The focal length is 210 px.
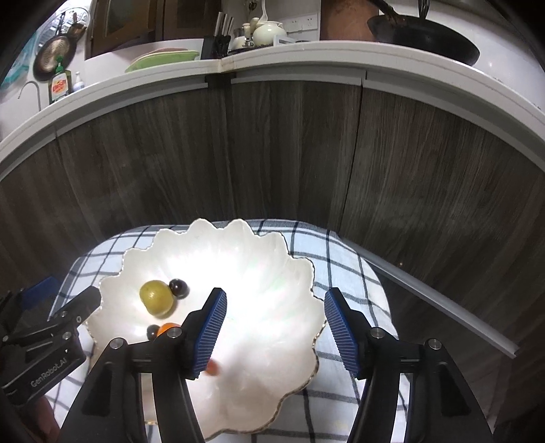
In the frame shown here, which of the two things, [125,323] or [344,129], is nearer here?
[125,323]

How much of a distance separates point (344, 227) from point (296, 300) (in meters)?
0.24

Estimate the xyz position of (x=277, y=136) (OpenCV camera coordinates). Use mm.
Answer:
(5, -217, 430)

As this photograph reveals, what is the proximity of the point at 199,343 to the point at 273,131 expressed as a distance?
449mm

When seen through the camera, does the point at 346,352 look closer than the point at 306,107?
Yes

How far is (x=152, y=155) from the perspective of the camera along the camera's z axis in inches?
16.64

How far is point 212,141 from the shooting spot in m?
0.53

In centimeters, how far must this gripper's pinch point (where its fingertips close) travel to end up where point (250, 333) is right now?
14.0

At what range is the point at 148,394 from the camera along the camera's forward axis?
162 millimetres

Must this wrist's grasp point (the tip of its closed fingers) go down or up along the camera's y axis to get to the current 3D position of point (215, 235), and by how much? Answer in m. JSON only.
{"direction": "up", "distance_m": 0.034}

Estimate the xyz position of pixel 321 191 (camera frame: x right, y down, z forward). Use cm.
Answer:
(9.6, -9.0, 42.3)

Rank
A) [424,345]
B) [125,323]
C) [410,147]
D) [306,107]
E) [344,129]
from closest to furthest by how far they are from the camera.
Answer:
[424,345]
[125,323]
[410,147]
[344,129]
[306,107]

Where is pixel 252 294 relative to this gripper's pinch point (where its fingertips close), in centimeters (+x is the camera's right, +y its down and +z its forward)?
(-3.2, 4.6, 14.8)

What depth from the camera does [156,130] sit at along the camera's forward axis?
39.8cm

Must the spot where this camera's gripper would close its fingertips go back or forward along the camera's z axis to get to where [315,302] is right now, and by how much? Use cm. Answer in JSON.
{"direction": "forward", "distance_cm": 7.7}

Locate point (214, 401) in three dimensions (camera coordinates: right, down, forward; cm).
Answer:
(-6.4, 17.7, 16.3)

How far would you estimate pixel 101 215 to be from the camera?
379 mm

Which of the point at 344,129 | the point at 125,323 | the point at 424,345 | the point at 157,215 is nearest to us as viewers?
the point at 424,345

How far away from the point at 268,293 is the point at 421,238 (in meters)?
0.28

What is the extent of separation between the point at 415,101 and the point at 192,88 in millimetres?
487

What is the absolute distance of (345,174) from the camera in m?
0.36

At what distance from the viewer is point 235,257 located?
0.30m

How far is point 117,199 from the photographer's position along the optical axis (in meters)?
0.40

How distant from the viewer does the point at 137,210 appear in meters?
0.46

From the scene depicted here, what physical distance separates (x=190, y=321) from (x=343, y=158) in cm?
35.8

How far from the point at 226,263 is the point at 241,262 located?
0.98 inches

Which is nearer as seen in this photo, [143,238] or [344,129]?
[344,129]
